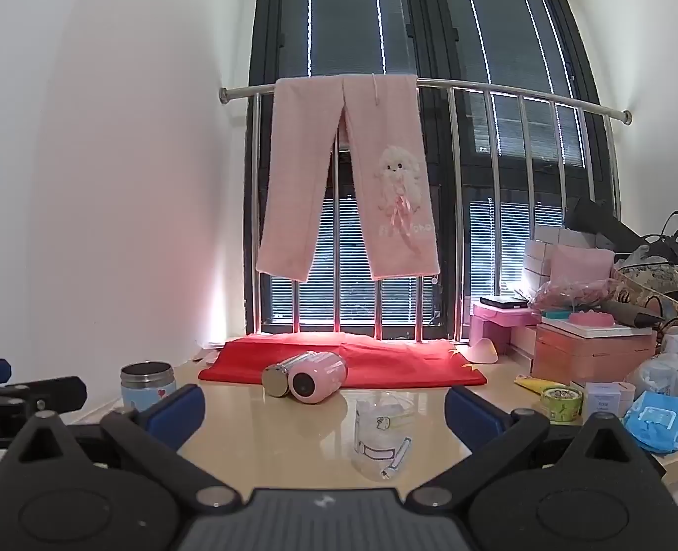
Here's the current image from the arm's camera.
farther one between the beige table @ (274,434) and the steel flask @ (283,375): The steel flask.
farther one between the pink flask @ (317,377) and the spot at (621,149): The spot at (621,149).
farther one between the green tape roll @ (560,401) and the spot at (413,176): The spot at (413,176).
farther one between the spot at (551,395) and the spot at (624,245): The spot at (624,245).
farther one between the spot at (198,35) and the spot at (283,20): The spot at (283,20).
